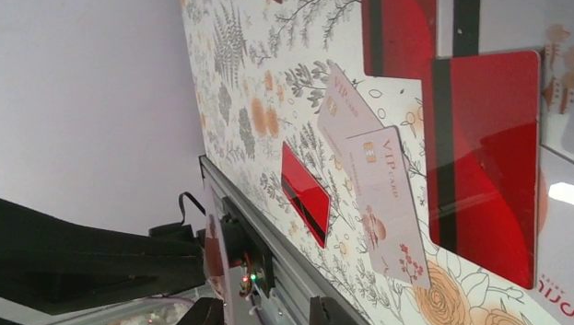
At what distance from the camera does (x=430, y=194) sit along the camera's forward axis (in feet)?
0.62

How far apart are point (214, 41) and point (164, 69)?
0.868ft

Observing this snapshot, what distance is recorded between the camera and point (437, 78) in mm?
170

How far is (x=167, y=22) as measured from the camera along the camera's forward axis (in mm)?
718

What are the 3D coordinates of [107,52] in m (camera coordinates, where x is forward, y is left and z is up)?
(0.692, 0.321, 0.197)

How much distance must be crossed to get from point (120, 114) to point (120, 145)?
0.198 ft

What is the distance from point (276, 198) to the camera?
0.41 metres

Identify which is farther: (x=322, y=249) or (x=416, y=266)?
(x=322, y=249)

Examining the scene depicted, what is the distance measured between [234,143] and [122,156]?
1.090ft

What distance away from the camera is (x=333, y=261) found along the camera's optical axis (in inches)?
12.17

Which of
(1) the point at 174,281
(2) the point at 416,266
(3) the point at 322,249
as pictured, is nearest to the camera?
(1) the point at 174,281

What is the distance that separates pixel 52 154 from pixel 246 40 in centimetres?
50.3

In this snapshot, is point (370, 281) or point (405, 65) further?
point (370, 281)

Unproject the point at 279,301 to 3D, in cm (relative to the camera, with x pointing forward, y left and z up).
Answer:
(45.3, 0.9, -16.1)

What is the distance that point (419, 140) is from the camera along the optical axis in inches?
7.51

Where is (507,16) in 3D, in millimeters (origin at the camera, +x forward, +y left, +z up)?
(137, -73, 49)

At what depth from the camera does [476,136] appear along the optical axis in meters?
0.16

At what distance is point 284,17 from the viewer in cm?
30.0

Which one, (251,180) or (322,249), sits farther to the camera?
(251,180)

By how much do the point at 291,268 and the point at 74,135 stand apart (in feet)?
1.71

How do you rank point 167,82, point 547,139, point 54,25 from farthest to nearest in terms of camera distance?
1. point 167,82
2. point 54,25
3. point 547,139

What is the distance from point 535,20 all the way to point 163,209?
30.61 inches

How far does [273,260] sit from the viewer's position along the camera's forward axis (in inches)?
18.11
